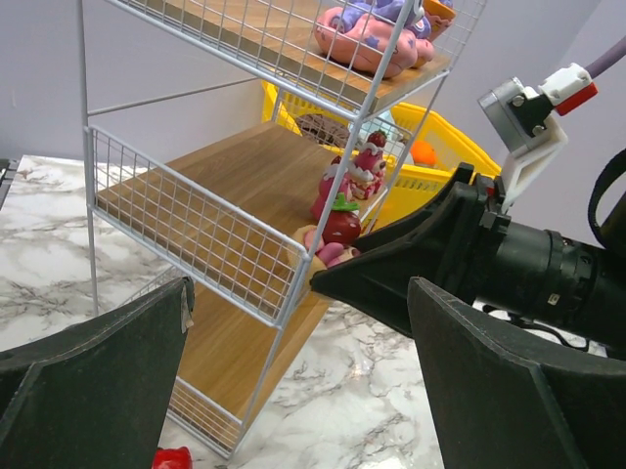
<question>Taking depth into account, what's the distance between the point at (356, 342) and the point at (303, 354) in cm?</question>
<answer>9.8 cm</answer>
<question>I'd like to know which is nearer the camera: the point at (303, 354) or the point at (519, 423).</question>
<answer>the point at (519, 423)</answer>
<question>Is the separation between the point at (41, 294) and the camera under 23 cm?</question>
<answer>no</answer>
<question>What's the depth of the point at (134, 448) in this frame in cm?</question>
<answer>10.3 cm</answer>
<question>If I drew a straight line from the point at (519, 423) to the point at (553, 191), how long would it be in cm?</question>
<answer>108.6 cm</answer>
<question>Out of the point at (553, 191) and the point at (441, 299), which one is the farther away?</question>
<answer>the point at (553, 191)</answer>
<question>How far off is the point at (356, 342) from whoever took this picture in cm?</question>
<answer>61.7 cm</answer>
<question>How far off is the point at (41, 294) from the point at (441, 299) in cm?</question>
<answer>56.2 cm</answer>
